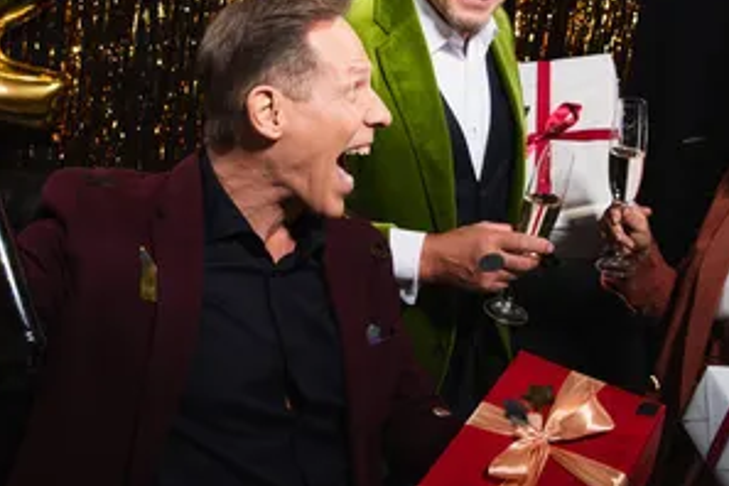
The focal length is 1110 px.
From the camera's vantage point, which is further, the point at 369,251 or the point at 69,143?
the point at 69,143

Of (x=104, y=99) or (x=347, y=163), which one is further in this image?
(x=104, y=99)

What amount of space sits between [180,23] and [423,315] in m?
1.69

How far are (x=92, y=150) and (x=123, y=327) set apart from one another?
2412mm

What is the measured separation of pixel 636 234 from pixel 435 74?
0.59 metres

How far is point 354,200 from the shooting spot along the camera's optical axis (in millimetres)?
2644

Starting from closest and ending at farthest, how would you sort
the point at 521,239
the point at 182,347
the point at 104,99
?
the point at 182,347, the point at 521,239, the point at 104,99

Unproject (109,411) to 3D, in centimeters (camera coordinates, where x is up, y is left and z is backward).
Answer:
(-26, 39, -171)

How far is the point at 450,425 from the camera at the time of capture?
6.17ft

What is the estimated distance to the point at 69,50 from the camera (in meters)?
3.83

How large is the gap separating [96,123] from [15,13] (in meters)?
0.60

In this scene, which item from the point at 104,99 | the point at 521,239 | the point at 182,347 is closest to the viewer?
the point at 182,347

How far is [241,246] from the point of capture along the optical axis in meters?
1.80

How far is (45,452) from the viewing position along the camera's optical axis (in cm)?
173

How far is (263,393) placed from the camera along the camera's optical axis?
1786mm

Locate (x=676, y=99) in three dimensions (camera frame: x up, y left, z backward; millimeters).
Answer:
(546, -1184, -4196)

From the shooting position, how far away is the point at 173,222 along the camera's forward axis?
5.69ft

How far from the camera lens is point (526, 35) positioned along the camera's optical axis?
13.4ft

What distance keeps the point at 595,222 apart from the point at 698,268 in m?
0.49

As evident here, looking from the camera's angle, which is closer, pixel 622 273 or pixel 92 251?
pixel 92 251

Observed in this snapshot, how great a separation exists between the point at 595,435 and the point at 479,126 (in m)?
1.07

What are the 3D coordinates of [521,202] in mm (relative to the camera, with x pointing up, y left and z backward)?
(101, -388, -2738)

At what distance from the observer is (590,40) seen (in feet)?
13.5
